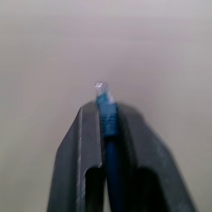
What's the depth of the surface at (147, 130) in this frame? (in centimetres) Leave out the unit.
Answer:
7.1
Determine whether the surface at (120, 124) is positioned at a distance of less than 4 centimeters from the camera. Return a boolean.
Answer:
False
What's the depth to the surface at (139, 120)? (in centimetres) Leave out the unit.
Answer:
7.5
